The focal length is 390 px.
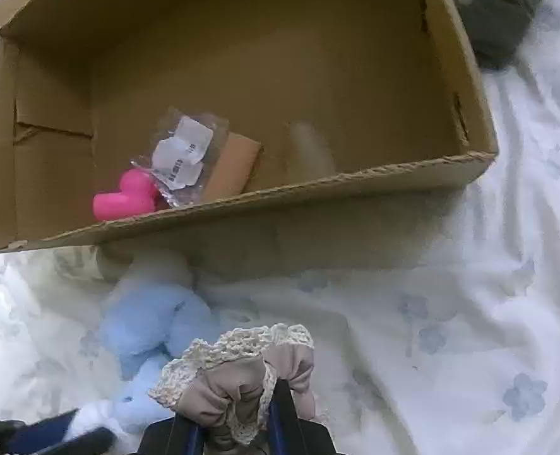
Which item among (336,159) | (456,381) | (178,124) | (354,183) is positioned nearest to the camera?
(354,183)

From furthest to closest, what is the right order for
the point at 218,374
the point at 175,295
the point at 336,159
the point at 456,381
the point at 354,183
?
the point at 336,159, the point at 175,295, the point at 456,381, the point at 354,183, the point at 218,374

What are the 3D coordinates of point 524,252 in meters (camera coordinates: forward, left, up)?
(0.169, -0.124, -0.007)

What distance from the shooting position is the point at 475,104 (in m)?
0.115

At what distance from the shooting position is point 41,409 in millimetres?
258

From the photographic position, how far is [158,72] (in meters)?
0.284

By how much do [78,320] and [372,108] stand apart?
10.15 inches

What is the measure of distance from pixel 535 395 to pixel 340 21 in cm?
24.0

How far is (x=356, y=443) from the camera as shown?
169mm

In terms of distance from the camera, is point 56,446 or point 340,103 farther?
point 340,103

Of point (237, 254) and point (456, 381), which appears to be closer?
point (456, 381)

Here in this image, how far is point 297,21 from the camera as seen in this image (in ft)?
0.786

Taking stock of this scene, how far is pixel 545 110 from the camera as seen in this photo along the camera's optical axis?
7.63 inches

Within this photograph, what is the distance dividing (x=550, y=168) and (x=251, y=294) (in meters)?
0.188

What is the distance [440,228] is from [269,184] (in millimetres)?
106

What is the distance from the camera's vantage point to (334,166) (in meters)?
0.225

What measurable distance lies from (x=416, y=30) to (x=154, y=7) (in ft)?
0.633

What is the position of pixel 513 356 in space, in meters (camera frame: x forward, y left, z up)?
(0.155, -0.114, -0.056)

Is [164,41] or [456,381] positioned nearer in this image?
[456,381]

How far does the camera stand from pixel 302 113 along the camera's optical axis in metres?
0.236

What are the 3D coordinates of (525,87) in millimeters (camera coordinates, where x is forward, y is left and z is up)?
(204, -159, 97)

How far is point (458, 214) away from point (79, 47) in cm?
32.2

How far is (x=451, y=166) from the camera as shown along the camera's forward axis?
0.406 feet
